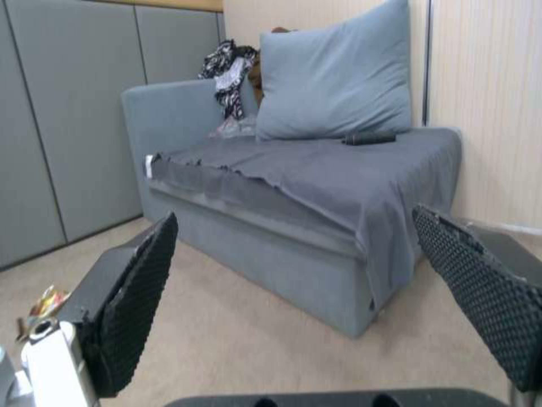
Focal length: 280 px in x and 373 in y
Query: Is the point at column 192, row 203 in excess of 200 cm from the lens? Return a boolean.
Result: false
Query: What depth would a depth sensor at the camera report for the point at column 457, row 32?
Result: Close to 98.5 cm.
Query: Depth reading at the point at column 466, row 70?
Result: 99.3 cm or so.
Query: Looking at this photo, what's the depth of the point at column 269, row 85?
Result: Maybe 123.6 cm.
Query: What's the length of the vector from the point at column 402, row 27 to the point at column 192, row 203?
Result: About 97.2 cm.
